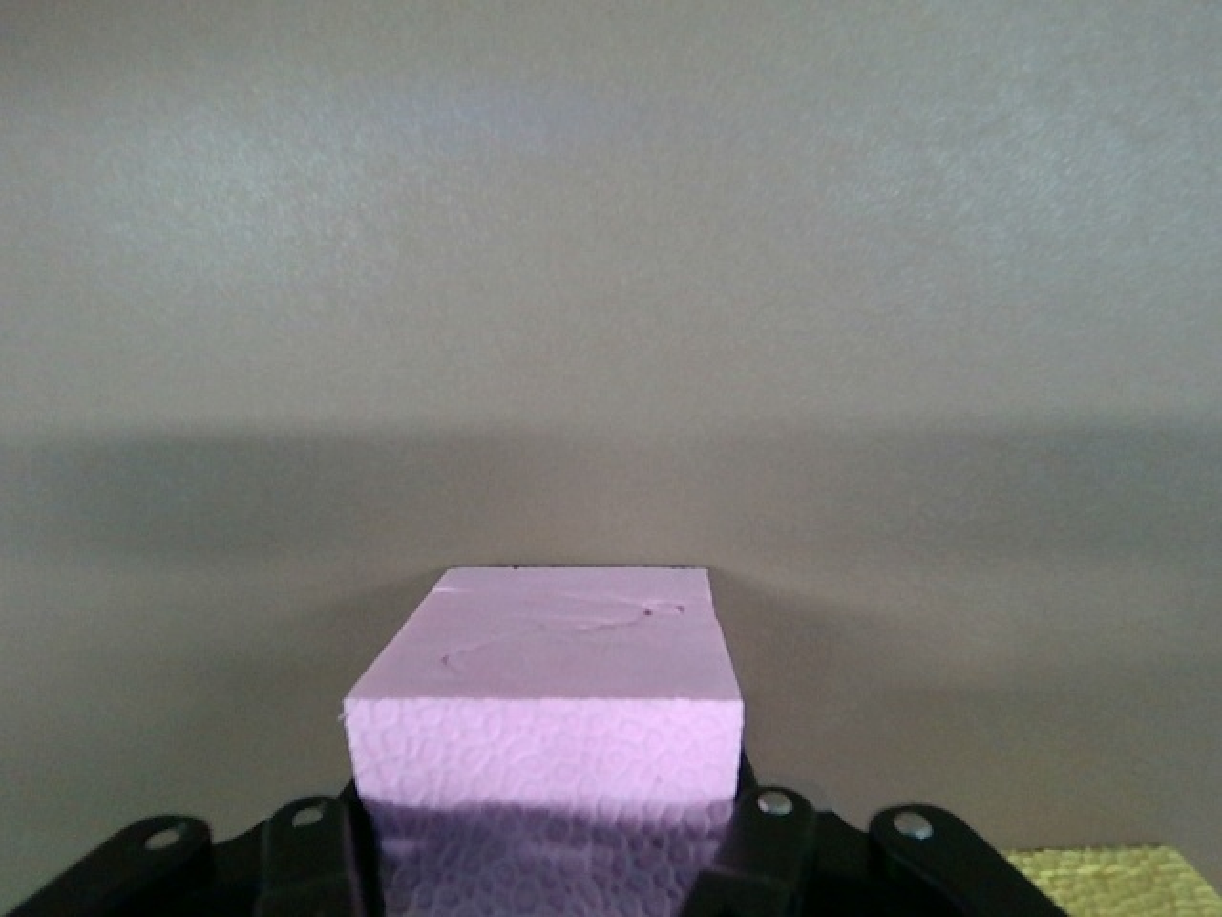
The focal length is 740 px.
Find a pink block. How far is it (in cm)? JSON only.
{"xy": [545, 730], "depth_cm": 11.1}
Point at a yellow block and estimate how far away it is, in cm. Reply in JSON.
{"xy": [1096, 879], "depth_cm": 17.1}
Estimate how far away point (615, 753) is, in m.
0.112
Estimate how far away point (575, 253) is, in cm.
15.8
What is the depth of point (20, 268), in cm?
16.3
